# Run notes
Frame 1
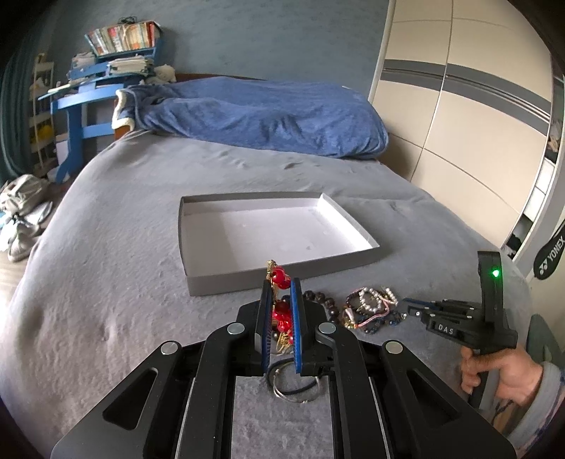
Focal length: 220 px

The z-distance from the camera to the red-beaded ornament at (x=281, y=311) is 11.9 centimetres.
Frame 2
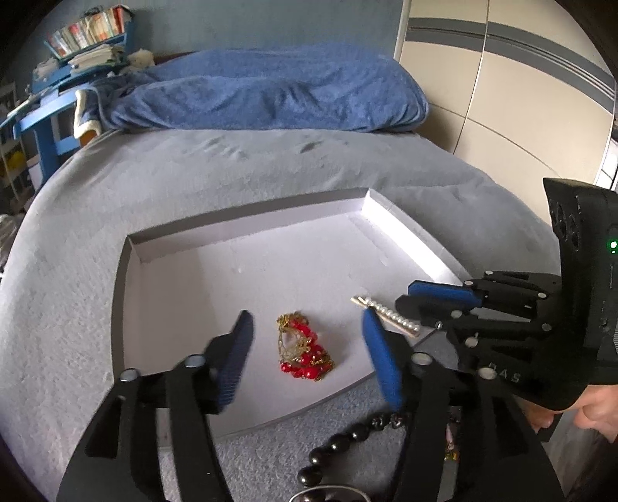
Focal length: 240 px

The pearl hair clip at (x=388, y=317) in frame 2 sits 19.1 centimetres from the camera.
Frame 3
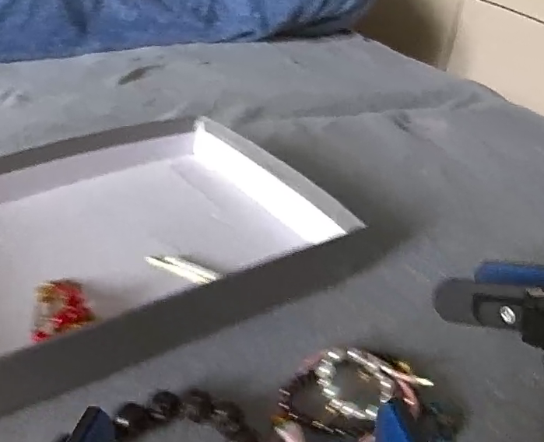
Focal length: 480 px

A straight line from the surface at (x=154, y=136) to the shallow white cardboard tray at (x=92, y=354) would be 22.4 centimetres long.
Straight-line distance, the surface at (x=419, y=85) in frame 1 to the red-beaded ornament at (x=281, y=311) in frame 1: 195.1 centimetres.
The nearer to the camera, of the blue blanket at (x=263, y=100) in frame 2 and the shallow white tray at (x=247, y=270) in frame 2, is the shallow white tray.
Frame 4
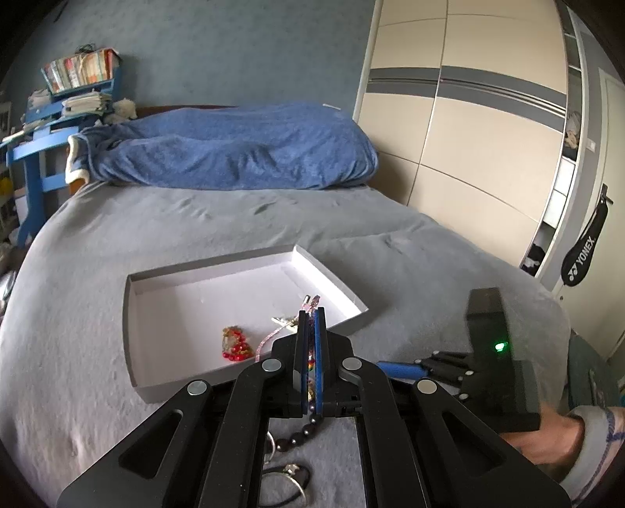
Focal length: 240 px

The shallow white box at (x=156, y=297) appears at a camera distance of 29.2 centimetres.
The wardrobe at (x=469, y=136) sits 105.3 centimetres from the camera.
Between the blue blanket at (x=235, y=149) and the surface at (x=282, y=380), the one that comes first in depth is the surface at (x=282, y=380).
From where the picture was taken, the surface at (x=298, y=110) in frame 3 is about 56.7 centimetres away.
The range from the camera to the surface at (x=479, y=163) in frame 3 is 50.1 centimetres.
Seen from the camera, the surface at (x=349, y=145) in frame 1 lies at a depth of 96.4 centimetres.
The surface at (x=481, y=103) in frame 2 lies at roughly 90.0 centimetres from the camera.
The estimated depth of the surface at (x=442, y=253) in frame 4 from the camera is 59.8 centimetres.
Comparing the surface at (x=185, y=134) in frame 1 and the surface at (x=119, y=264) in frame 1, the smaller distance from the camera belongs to the surface at (x=119, y=264) in frame 1.
